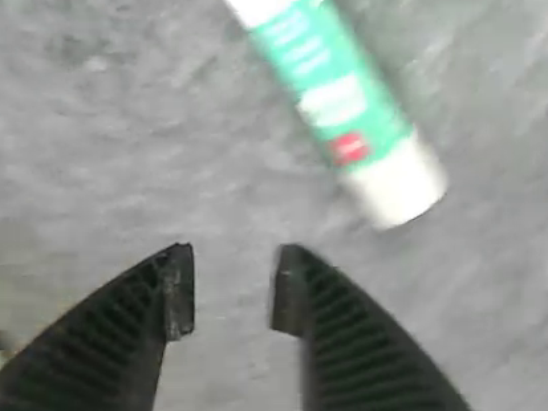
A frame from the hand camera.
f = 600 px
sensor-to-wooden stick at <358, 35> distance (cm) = wooden stick not found
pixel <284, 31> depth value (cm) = 15.3
